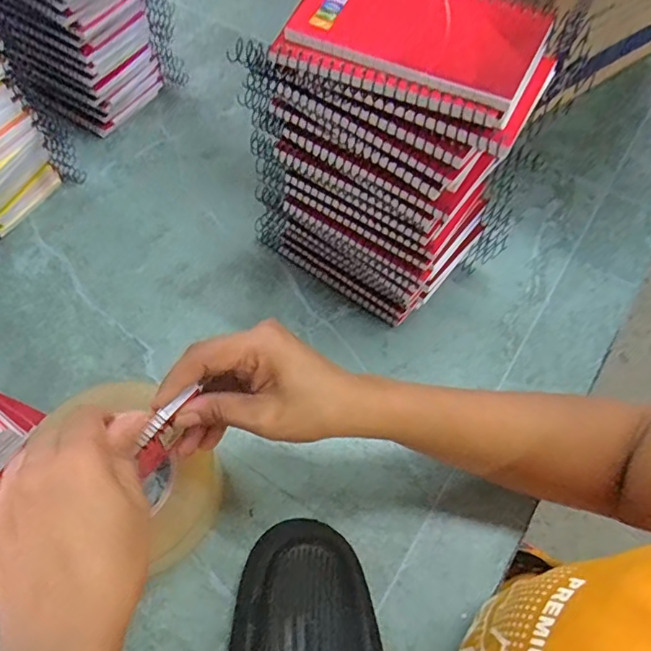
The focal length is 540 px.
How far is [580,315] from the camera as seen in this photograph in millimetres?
494

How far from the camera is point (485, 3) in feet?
1.07

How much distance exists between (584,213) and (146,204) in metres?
0.42

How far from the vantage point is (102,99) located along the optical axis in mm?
549

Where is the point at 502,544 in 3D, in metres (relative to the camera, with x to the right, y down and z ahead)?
(0.128, 0.160, 0.388)

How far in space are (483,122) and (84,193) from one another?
0.40 m

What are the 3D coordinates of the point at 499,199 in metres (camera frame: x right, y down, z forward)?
(0.133, -0.095, 0.436)

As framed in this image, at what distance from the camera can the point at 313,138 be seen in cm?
37.5

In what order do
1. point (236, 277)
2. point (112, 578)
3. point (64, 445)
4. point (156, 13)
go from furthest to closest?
1. point (156, 13)
2. point (236, 277)
3. point (64, 445)
4. point (112, 578)

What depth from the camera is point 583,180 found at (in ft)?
1.84

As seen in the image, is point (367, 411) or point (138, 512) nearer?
point (138, 512)

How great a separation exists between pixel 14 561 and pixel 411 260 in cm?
30.8

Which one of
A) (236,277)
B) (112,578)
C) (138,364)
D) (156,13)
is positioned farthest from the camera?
(156,13)

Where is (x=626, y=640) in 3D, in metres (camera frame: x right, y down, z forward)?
(0.117, 0.123, 0.207)

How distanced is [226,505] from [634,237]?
0.45 meters

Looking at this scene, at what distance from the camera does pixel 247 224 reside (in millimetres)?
517

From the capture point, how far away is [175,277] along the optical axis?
19.24 inches

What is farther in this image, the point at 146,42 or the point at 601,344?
the point at 146,42

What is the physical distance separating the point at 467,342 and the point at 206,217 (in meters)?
0.27

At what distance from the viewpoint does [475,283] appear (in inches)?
19.65

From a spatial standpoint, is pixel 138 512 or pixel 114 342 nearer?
pixel 138 512

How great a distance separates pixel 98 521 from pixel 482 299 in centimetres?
37.8

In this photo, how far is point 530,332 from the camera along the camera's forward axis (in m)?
0.47
